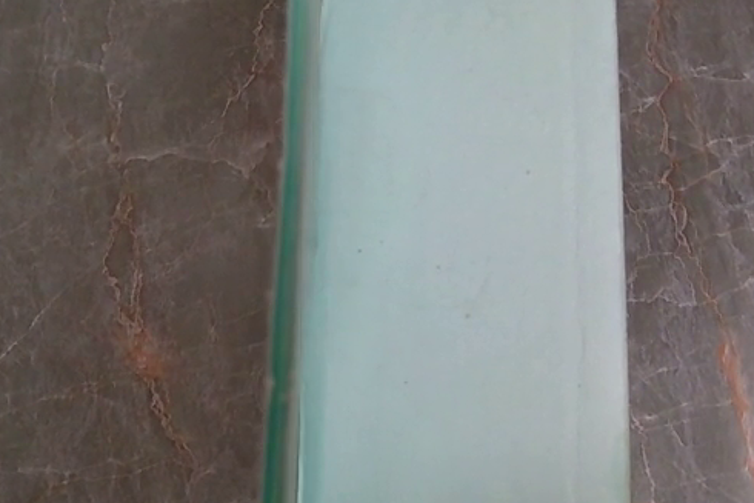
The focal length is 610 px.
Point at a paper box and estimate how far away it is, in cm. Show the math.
Pixel: (460, 276)
Opposite edges: (283, 307), (625, 307)
Size in pixels = 625 - 283 = 342 px
Real size ≈ 4.2 cm
Distance from the camera = focal length × real size / size in pixels = 610 × 4.2 / 342 = 7.5 cm
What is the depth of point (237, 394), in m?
0.173
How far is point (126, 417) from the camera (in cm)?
17.3
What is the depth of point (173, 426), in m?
0.172
